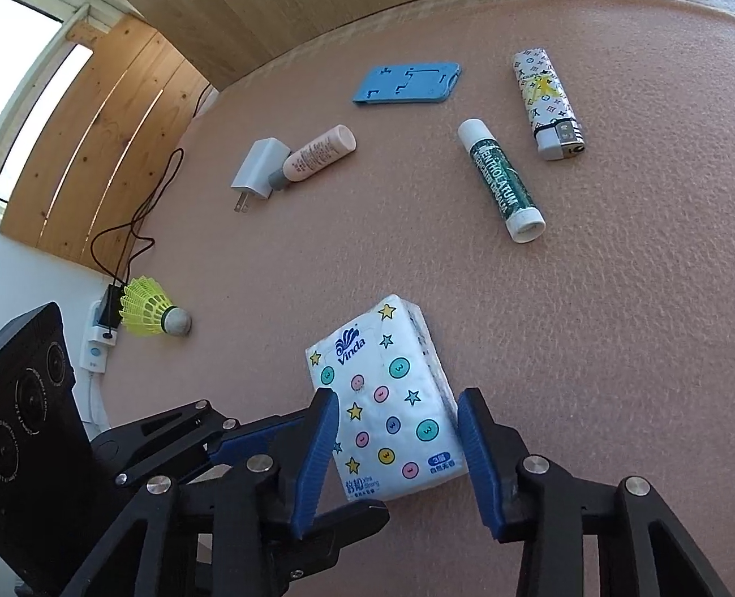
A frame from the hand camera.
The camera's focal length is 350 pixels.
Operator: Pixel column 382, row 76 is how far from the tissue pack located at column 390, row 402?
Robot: 0.220 m
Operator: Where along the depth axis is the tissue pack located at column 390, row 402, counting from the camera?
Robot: 0.124 m
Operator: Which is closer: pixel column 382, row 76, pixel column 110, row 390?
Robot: Pixel column 382, row 76
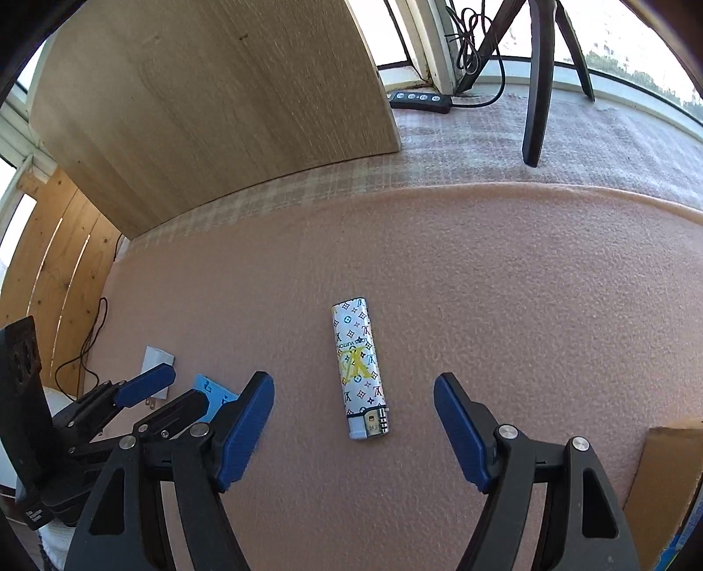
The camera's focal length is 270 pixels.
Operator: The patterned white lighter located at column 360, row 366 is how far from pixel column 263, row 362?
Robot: 0.079 m
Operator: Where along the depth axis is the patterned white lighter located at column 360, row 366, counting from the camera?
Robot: 0.148 m
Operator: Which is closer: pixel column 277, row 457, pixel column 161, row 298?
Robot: Pixel column 277, row 457
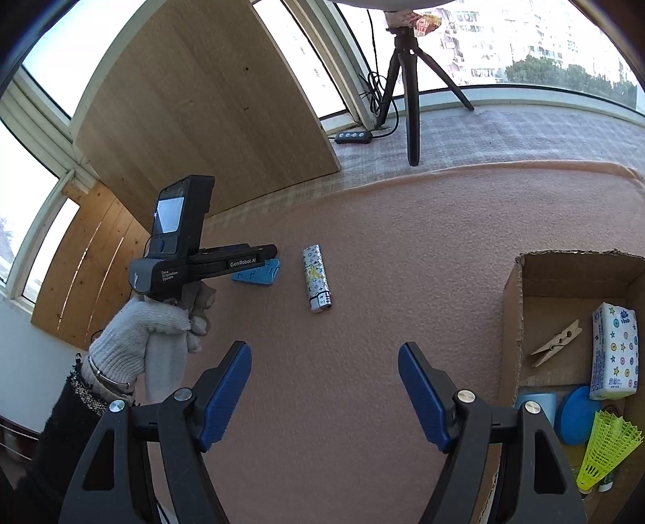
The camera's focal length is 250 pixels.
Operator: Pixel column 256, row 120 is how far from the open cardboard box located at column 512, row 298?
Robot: 0.372 m
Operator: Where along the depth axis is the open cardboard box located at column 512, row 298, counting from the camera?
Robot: 0.137 m
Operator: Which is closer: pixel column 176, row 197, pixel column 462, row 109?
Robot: Pixel column 176, row 197
